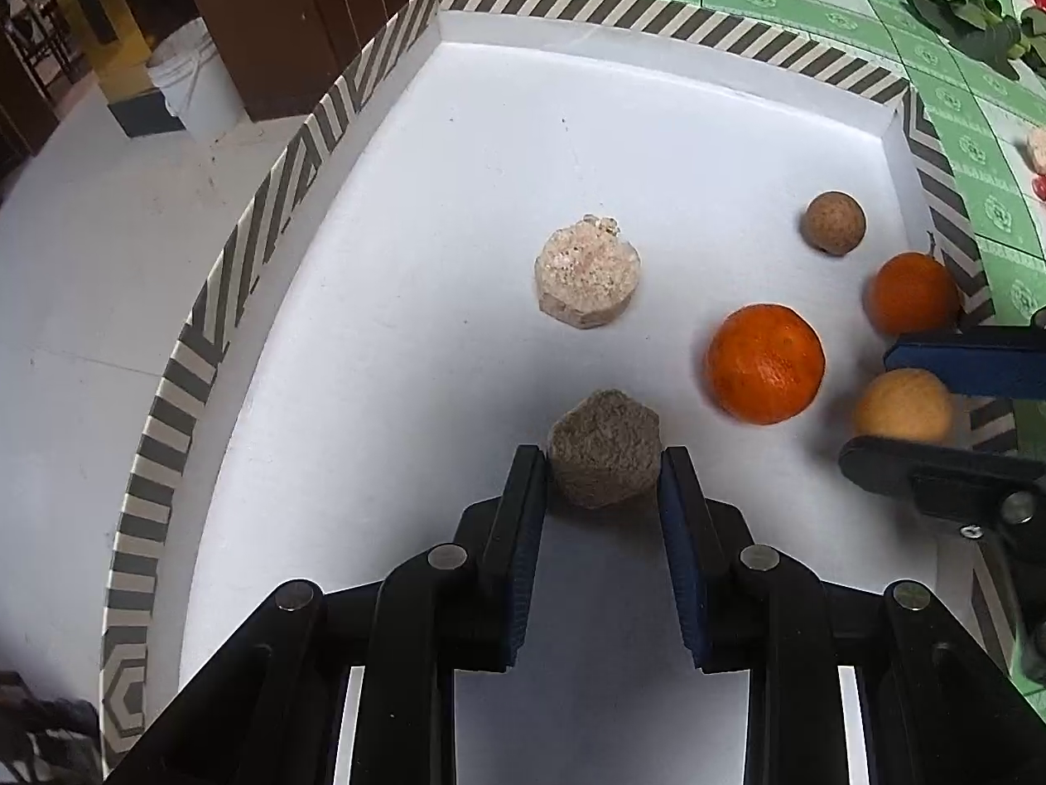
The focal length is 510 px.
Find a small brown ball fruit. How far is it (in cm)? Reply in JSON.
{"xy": [834, 224], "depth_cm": 15.8}
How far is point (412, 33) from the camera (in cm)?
17.7
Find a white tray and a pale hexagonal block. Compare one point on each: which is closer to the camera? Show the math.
White tray: at (523, 116), depth ≈ 18.7 cm
Pale hexagonal block: at (587, 283), depth ≈ 13.7 cm
Depths: 13.7 < 18.7
Closer to the camera: pale hexagonal block
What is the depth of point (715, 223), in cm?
17.2
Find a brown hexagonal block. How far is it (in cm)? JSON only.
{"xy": [604, 448], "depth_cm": 11.5}
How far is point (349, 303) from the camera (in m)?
0.15
